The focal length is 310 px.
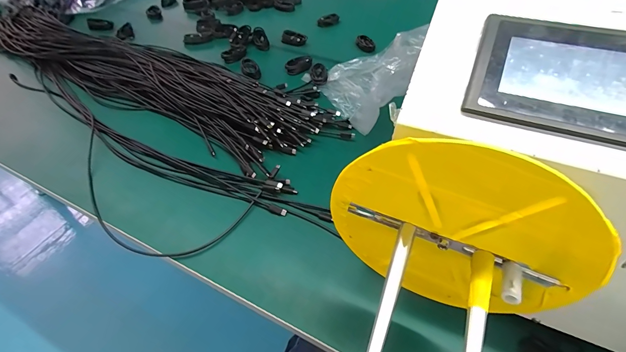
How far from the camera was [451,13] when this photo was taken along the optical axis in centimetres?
28.2

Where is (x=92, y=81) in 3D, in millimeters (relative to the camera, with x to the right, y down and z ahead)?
(-477, -204, 663)

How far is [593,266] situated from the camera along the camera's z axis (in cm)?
21.3

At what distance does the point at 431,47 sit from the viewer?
0.905 ft

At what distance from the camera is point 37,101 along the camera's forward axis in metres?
0.64

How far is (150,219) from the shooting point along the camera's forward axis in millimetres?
480

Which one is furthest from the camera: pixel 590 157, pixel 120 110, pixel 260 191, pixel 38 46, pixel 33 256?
pixel 33 256

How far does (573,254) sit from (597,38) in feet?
0.56

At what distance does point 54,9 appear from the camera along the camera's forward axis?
884 millimetres

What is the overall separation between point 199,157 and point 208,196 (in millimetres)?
87

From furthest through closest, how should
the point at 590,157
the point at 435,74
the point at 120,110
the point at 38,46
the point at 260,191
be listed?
the point at 38,46, the point at 120,110, the point at 260,191, the point at 435,74, the point at 590,157

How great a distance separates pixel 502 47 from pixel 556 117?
7.2 cm

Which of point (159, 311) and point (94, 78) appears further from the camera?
point (159, 311)

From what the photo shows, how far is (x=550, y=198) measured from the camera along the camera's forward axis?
195 millimetres

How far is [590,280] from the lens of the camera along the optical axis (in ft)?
0.73

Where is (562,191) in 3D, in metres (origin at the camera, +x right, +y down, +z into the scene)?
(0.149, 0.009, 0.189)

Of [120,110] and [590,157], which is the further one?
[120,110]

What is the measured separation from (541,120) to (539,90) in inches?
1.00

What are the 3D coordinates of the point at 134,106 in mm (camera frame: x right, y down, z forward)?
(-366, -143, 631)

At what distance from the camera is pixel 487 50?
25.9 cm

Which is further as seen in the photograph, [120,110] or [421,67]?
[120,110]

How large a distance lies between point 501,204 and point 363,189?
0.313 feet

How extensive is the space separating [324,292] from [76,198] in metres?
0.68
